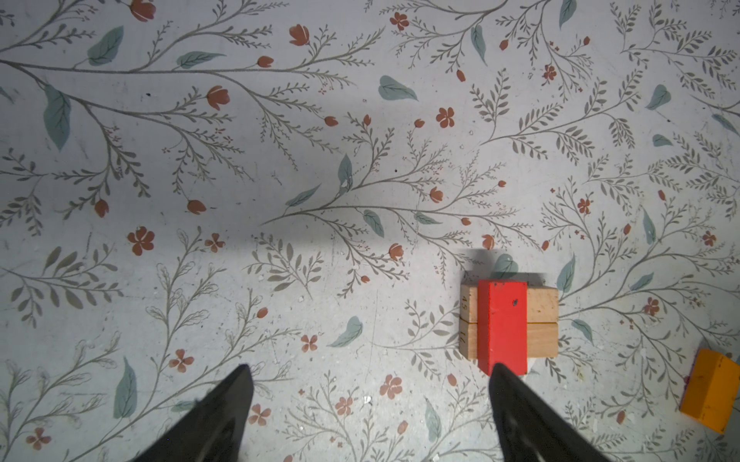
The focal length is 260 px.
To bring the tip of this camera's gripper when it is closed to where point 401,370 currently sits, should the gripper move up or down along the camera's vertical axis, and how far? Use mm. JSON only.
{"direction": "down", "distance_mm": 47}

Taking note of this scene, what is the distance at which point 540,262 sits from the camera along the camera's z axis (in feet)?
0.715

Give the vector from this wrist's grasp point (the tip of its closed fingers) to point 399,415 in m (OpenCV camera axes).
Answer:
(0.023, 0.077, 0.099)

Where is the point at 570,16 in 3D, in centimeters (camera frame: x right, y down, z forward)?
(18.2, -18.2, 23.6)

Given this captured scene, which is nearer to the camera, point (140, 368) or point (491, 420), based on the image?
point (140, 368)

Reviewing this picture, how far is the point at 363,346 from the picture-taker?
19.2cm

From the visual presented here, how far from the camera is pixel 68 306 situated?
0.542ft

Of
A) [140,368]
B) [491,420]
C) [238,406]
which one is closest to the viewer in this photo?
[238,406]

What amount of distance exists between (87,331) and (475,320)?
0.260 metres

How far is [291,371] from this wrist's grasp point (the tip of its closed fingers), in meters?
0.113

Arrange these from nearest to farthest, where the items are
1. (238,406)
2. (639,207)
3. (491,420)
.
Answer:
(238,406), (491,420), (639,207)

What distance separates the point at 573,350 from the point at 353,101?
0.263 m

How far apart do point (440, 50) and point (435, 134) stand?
6.6cm

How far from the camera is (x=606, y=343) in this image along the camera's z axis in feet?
0.734

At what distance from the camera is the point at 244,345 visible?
18.0 cm

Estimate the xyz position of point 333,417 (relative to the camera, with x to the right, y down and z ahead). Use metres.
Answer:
(-0.026, 0.125, 0.186)

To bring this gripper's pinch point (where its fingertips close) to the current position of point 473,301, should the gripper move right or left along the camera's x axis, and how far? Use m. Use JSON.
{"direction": "right", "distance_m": 0.076}

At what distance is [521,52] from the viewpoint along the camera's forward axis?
226 mm

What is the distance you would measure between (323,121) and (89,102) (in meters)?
0.153

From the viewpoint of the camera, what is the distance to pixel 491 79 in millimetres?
220

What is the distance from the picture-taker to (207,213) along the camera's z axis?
0.592 ft

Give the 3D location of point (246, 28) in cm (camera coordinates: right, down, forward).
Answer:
(-9.1, -13.9, 19.1)

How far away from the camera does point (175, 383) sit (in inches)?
6.77

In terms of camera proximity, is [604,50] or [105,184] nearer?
[105,184]

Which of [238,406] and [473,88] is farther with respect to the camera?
[473,88]

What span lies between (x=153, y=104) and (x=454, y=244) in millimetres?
237

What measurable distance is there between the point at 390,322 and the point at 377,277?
0.033 meters
